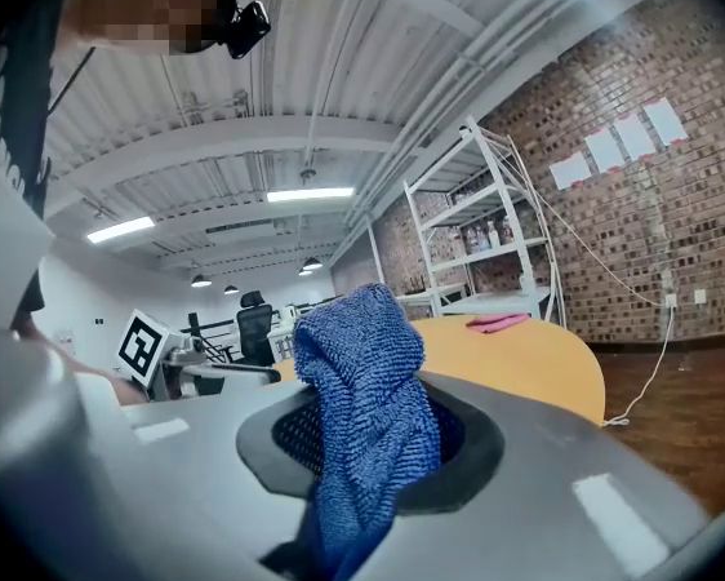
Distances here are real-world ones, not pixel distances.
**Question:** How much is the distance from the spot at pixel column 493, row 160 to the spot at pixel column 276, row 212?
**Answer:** 3.41 m.

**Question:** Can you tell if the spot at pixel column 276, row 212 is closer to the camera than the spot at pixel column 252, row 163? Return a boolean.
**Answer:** False

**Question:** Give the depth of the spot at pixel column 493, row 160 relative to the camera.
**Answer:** 0.94 m.

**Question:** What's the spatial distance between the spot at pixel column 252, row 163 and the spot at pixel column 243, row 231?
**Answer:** 1.68 m.

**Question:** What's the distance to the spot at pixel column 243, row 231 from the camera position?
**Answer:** 3.48 m.

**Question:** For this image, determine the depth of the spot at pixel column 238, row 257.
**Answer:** 4.58 m.

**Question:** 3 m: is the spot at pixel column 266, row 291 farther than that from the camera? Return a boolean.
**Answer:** True

